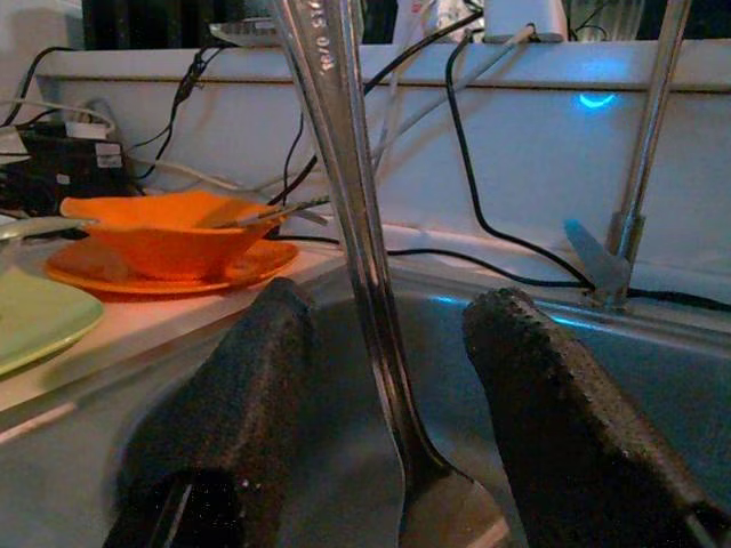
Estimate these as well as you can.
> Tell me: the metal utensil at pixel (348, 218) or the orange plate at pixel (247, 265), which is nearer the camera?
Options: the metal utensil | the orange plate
the metal utensil
